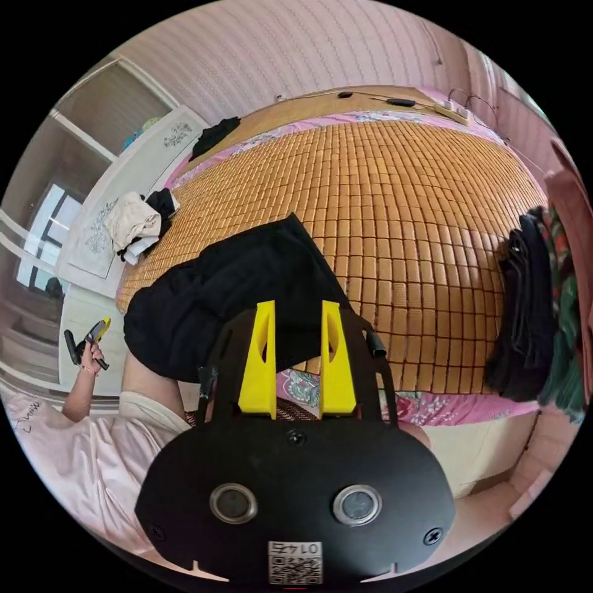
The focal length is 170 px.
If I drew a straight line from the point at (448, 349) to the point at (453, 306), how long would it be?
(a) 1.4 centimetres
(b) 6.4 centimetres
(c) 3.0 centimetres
b

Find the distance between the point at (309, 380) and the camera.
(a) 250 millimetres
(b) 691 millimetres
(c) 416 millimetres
a

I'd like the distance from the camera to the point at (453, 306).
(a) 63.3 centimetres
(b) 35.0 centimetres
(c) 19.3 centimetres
c

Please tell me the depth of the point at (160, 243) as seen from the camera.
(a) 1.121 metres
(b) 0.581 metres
b

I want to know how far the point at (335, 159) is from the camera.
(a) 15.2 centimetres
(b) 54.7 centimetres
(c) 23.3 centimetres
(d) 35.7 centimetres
d

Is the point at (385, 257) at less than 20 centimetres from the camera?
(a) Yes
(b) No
b

